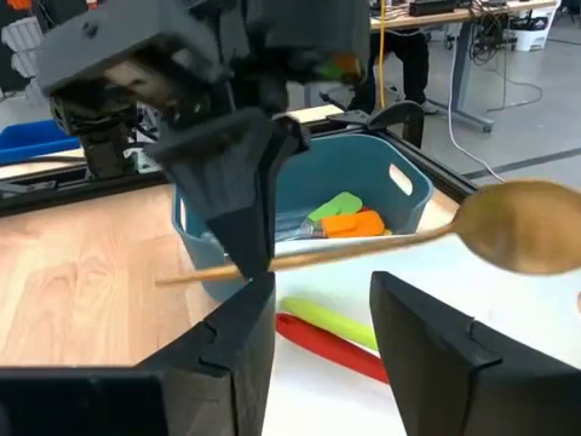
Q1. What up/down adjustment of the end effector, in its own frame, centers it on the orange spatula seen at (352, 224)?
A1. Down: 7.6 cm

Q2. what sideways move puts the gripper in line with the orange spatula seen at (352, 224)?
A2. Right: 5.3 cm

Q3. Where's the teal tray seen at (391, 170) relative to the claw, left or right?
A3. Right

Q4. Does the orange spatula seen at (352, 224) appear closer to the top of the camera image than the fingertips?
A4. Yes

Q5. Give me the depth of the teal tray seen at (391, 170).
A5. 37.8 cm

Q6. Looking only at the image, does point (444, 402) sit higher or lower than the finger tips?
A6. Lower

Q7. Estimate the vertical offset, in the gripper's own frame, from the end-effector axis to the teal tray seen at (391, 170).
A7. Down: 3.3 cm

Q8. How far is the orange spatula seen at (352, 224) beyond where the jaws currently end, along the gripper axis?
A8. 24.2 cm

